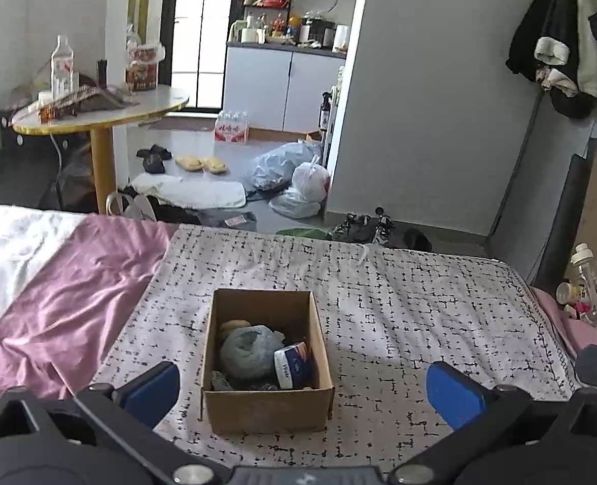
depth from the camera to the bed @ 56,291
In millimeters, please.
The z-distance from the camera to the bed @ 56,291 is 627 mm.
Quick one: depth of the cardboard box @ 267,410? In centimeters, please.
From the lens, the cardboard box @ 267,410 is about 40.8 cm away.
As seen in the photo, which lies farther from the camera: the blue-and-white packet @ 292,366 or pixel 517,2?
Between the blue-and-white packet @ 292,366 and pixel 517,2, the object deeper in the scene is pixel 517,2.
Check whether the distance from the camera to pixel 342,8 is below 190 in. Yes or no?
Yes.
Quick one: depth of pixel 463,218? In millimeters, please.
The z-distance from the camera to pixel 463,218 is 1858 mm.
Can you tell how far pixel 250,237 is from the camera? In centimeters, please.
Pixel 250,237 has a depth from the camera of 85.3 cm.
